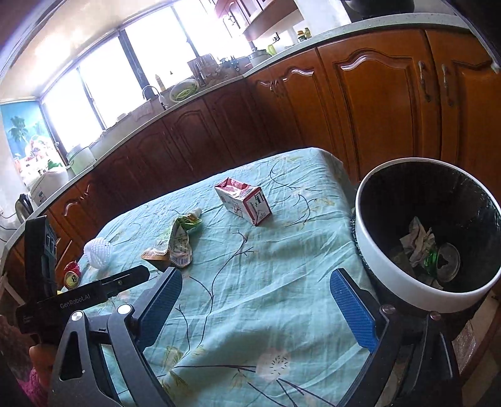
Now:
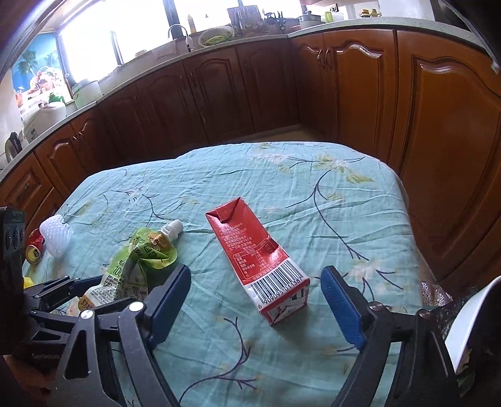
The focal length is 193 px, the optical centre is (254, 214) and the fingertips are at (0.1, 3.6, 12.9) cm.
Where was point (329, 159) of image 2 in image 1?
[278, 157]
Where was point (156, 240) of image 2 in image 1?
[188, 216]
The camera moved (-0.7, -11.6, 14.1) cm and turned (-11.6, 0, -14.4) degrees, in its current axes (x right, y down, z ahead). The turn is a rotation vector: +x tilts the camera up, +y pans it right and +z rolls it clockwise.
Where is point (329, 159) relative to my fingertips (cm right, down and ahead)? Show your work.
Match in image 1: (278, 157)
Lens distortion: small
Without the rotation = (278, 157) rotated by (11.6, 0, 14.4) degrees = (300, 120)
Parallax in y = 120 - 159 = -39 px
Pixels from centre = 120 - 214 = -94 px
Depth = (focal length * move down - pixels from centre * move ahead) / parallax = (193 * (-11.6) - (-94) * 14.1) / (-39) = (-2238.8 - (-1325.4)) / (-39) = -913.4 / (-39) = 23.4 cm
Right of the camera: about 9.9 cm
Down from the camera: about -7.2 cm
Offset = (right, down, depth) - fingertips = (9.9, -7.2, 23.4) - (0.1, 3.6, 12.9) = (9.8, -10.8, 10.5) cm
If I closed now, would that point be between the fingertips? no
